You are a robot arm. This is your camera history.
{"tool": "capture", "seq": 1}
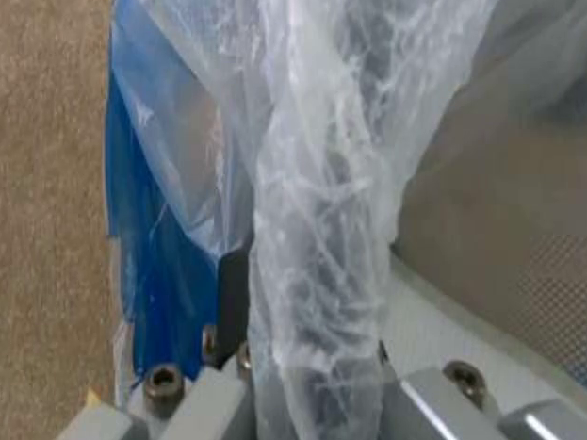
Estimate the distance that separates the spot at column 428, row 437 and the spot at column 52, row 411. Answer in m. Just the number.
0.330
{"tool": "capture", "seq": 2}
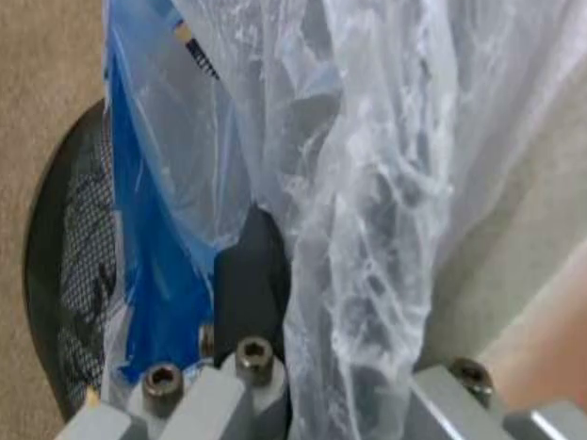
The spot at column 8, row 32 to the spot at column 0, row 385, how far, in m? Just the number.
0.276
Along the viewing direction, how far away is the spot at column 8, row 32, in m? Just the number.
0.455
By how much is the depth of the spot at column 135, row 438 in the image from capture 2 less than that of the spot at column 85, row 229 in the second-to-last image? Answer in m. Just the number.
0.292
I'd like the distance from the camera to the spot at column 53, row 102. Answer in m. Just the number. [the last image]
0.458
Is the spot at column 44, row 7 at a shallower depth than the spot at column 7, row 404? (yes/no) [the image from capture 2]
No.
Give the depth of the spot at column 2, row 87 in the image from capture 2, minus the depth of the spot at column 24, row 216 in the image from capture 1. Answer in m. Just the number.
0.085
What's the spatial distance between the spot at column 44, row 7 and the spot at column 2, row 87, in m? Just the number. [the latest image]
0.090
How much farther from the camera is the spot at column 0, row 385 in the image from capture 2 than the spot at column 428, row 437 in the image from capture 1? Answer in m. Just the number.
0.283
